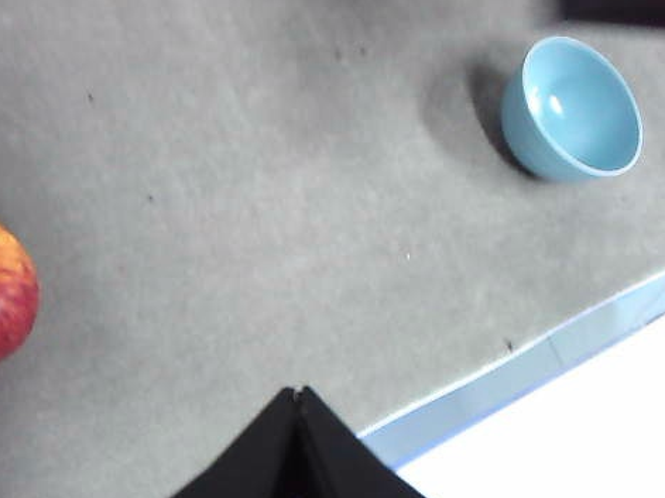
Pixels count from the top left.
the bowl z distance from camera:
55.7 centimeters.
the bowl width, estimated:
11.8 centimeters.
